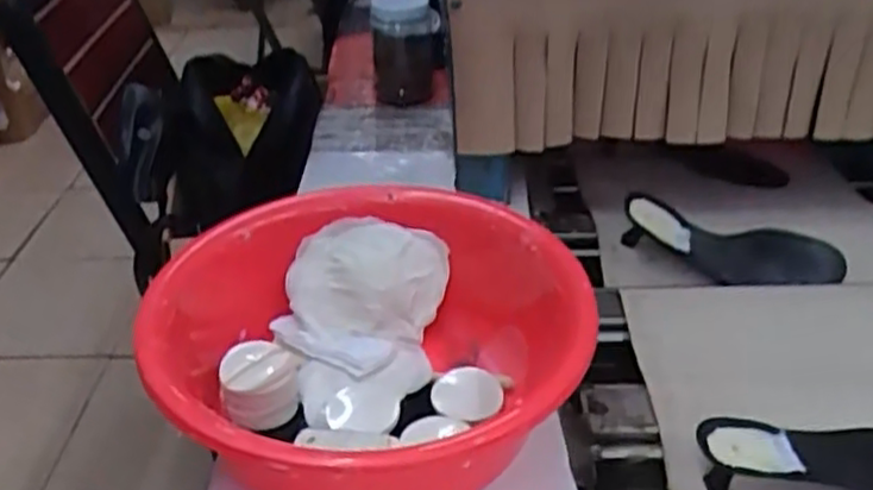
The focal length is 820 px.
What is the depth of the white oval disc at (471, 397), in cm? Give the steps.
Edges: (430, 394), (504, 394)
Actual size ≈ 5.2 cm
Size in pixels = 504 - 430 = 74 px
Depth = focal length * actual size / size in pixels = 820 * 5.2 / 74 = 57.6 cm
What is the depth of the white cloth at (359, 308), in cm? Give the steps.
Edges: (394, 222), (352, 377)
Actual size ≈ 12.2 cm
Size in pixels = sqrt((394 - 352)^2 + (377 - 222)^2) = 161 px
Depth = focal length * actual size / size in pixels = 820 * 12.2 / 161 = 62.1 cm
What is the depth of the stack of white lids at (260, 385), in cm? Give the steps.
Edges: (260, 340), (260, 431)
Actual size ≈ 6.2 cm
Size in pixels = 431 - 340 = 91 px
Depth = focal length * actual size / size in pixels = 820 * 6.2 / 91 = 55.9 cm
